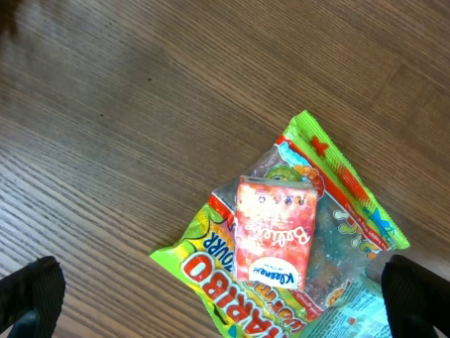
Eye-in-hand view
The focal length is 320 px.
1. From the pink packet seen at (276,202), how far is the Haribo bag seen at (256,309)?
Close to 3.9 in.
2. What's the grasp width for the pink packet?
About 2.0 in across.
3. how far away is the Haribo bag seen at (256,309) from the camera in this shot
About 9.8 in.
